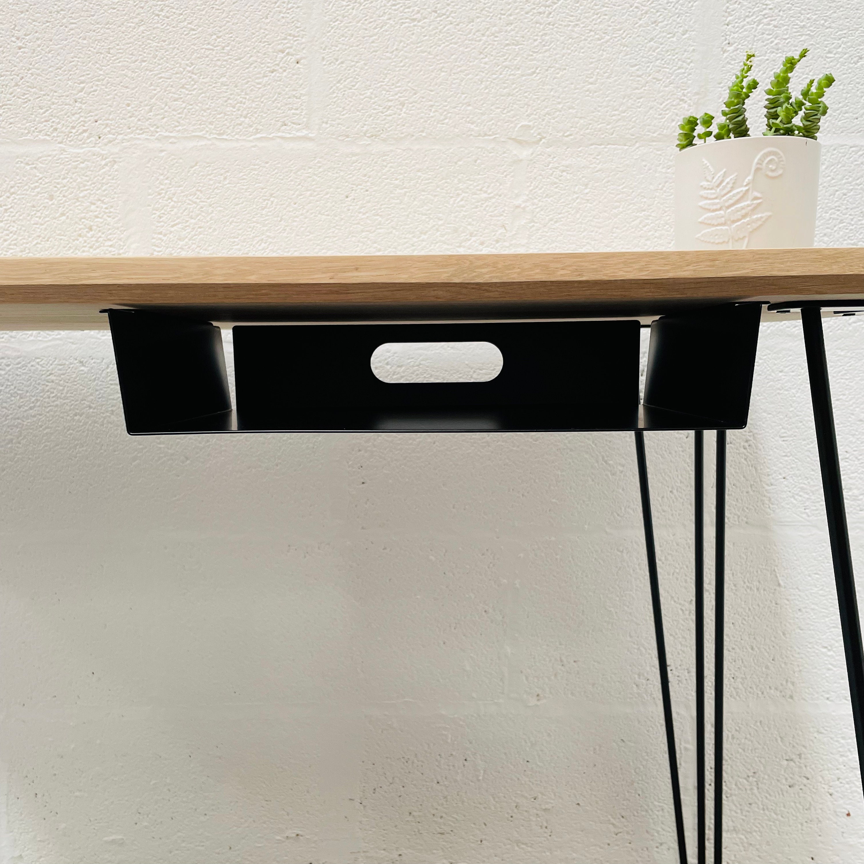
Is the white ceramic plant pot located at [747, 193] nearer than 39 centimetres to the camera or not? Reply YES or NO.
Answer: NO
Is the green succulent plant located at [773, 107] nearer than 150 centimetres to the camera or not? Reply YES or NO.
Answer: YES
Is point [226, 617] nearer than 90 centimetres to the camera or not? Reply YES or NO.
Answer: NO
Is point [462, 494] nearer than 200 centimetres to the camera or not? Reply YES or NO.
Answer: YES
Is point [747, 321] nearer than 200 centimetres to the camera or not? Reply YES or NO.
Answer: YES
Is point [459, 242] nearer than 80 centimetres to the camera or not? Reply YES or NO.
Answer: NO
